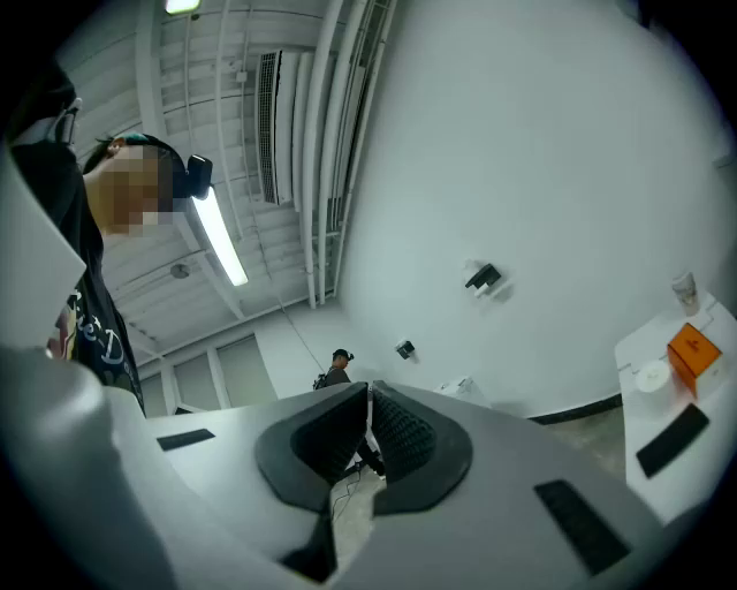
Input: How far into the scene is the spot at pixel 378,302, counting from the camera? In feet, please. Reply in plain English.
Output: From the viewpoint of this photo, the spot at pixel 378,302 is 6.8 ft away.
Input: Which lies at the greater depth: the spot at pixel 351,282 or the spot at pixel 308,166? Reply in plain English.
Output: Of the spot at pixel 351,282 and the spot at pixel 308,166, the more remote from the camera is the spot at pixel 351,282.
Input: Compared with the spot at pixel 291,227, is the spot at pixel 435,317 closer to the camera? (yes/no)
Output: yes
